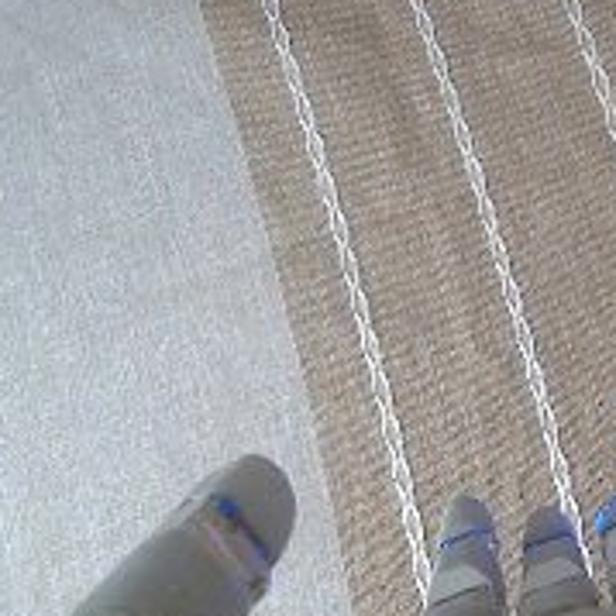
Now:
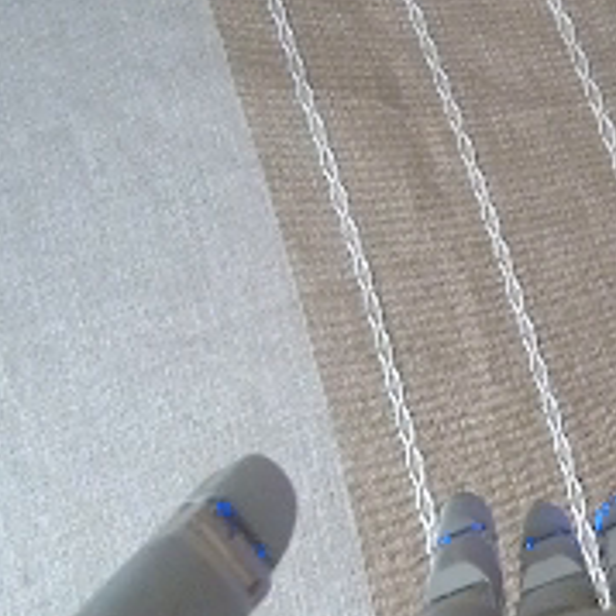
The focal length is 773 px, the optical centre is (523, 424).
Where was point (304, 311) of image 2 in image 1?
[277, 268]
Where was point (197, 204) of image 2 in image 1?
[165, 152]
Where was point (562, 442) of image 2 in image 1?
[545, 409]
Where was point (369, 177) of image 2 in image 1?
[348, 126]
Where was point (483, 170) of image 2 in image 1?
[468, 121]
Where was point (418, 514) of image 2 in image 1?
[393, 483]
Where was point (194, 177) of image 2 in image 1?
[161, 122]
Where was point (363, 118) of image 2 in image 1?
[341, 63]
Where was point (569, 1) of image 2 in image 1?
out of view
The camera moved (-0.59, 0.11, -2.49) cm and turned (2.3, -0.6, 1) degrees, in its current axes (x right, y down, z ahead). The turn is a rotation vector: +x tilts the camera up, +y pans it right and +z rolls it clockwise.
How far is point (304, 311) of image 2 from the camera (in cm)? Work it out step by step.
In image 1: (277, 268)
Lens distortion: small, but non-square pixels can throw off triangulation
Estimated depth: about 58.0 cm
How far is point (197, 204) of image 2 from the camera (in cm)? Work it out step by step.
In image 1: (165, 152)
Lens distortion: small, but non-square pixels can throw off triangulation
Estimated depth: about 60.8 cm
